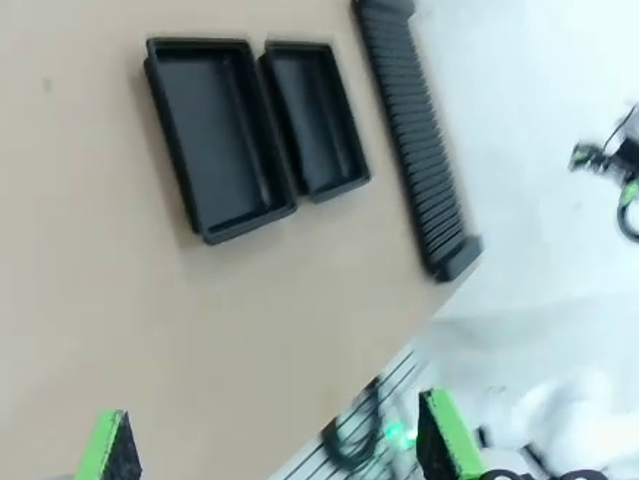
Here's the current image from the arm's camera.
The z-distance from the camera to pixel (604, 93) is 5.2 feet.
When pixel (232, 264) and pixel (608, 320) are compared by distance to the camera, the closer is pixel (232, 264).
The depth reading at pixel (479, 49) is 5.9 feet.
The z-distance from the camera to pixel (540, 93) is 5.6 feet.
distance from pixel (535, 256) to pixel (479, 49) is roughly 2.6 feet
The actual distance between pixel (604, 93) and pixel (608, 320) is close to 2.7 feet.
